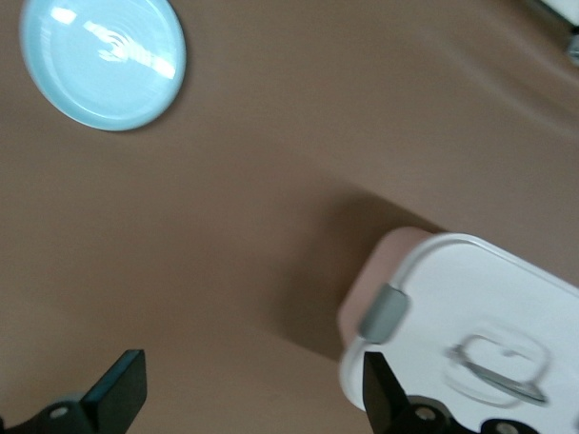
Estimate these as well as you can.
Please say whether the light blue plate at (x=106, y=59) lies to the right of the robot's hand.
no
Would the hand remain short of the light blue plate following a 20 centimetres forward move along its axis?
yes
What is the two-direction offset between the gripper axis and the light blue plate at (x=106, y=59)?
20.0 centimetres to the left, then 24.9 centimetres up
